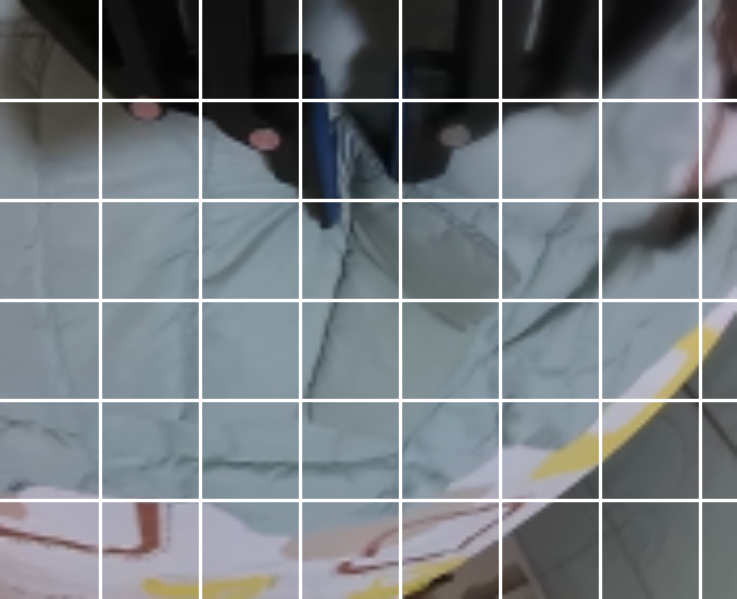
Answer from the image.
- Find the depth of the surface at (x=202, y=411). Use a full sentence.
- From where the picture was taken, the surface at (x=202, y=411) is about 14.7 cm away.
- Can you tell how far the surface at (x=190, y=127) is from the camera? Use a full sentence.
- The distance between the lens and the surface at (x=190, y=127) is 8.9 cm.
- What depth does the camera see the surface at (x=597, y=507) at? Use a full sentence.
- Looking through the camera, the surface at (x=597, y=507) is about 154.6 cm away.
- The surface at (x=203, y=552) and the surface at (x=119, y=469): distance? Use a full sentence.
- The distance from the surface at (x=203, y=552) to the surface at (x=119, y=469) is 21.9 cm.
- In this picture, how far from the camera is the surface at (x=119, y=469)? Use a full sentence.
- From the lens, the surface at (x=119, y=469) is about 15.9 cm away.
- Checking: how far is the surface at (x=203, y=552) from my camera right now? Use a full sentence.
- The surface at (x=203, y=552) appears at a camera distance of 30.1 cm.
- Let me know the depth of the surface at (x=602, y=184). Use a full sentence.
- The estimated depth of the surface at (x=602, y=184) from the camera is 12.7 cm.
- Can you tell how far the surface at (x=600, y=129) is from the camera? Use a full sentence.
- The camera depth at the surface at (x=600, y=129) is 11.2 cm.
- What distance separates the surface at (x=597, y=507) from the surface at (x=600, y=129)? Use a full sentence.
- The segment joining the surface at (x=597, y=507) and the surface at (x=600, y=129) has a length of 213.6 cm.
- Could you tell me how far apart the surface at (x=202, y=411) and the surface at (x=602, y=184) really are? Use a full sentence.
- A straight line from the surface at (x=202, y=411) to the surface at (x=602, y=184) would be 18.5 cm long.
